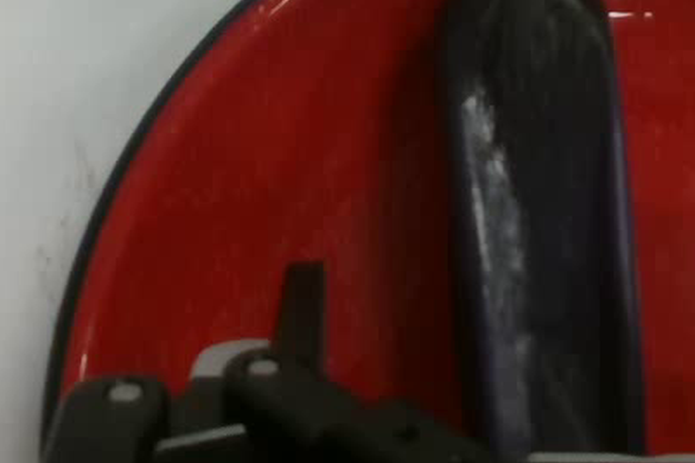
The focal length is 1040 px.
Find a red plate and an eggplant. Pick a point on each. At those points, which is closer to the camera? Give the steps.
Red plate: at (260, 190), depth ≈ 22.8 cm
Eggplant: at (543, 209), depth ≈ 20.7 cm
Comparison: 20.7 < 22.8
Closer to the camera: eggplant
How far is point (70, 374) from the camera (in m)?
0.191
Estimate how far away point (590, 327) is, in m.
0.199
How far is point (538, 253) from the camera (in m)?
0.204
